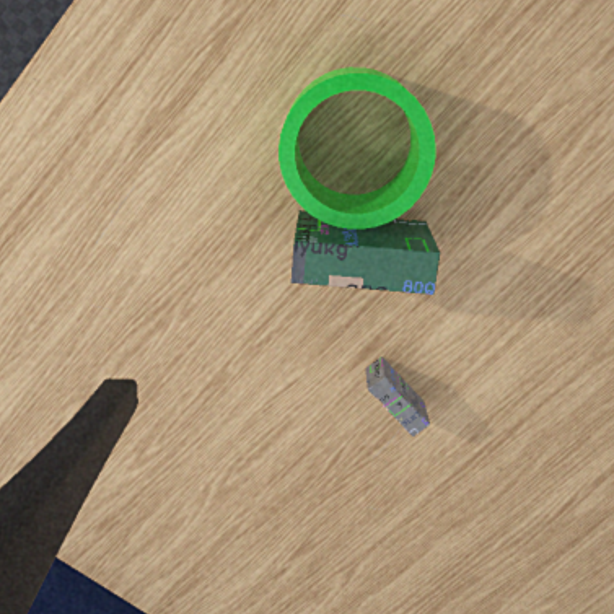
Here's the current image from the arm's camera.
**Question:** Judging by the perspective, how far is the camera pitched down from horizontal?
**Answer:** 65°

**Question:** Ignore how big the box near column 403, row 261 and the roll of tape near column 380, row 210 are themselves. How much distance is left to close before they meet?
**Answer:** 0.4 centimetres

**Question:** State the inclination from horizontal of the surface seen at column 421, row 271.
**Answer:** 0°

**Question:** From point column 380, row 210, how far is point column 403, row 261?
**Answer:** 3.5 centimetres

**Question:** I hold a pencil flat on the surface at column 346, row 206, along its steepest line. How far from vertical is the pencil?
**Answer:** 1°

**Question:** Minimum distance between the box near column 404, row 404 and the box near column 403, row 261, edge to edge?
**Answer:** 8.1 centimetres

